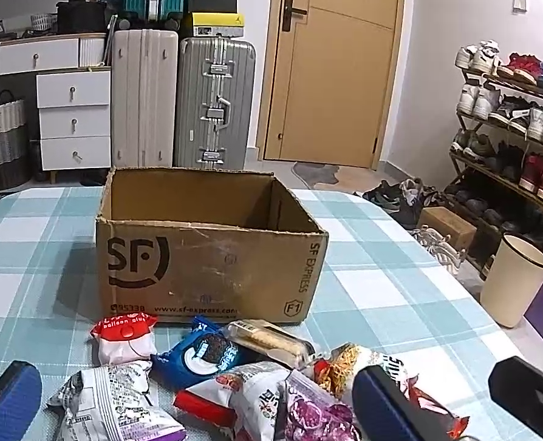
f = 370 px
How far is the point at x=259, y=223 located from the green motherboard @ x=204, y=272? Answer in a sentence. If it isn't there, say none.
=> none
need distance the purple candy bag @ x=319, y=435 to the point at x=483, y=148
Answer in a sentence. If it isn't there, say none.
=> In the real scene, the purple candy bag @ x=319, y=435 and the point at x=483, y=148 are separated by 1.803 m, point to point.
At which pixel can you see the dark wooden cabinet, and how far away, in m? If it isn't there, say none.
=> none
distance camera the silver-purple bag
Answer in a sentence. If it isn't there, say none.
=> From the viewpoint of this photo, the silver-purple bag is 0.190 m away.
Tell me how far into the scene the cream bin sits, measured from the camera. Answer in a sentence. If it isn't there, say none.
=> The cream bin lies at roughly 1.163 m from the camera.
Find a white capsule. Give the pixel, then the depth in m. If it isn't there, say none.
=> none
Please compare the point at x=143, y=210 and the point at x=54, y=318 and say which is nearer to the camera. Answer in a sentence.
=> Checking the point at x=143, y=210 against the point at x=54, y=318, the one with less depth is the point at x=54, y=318.
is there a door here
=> yep
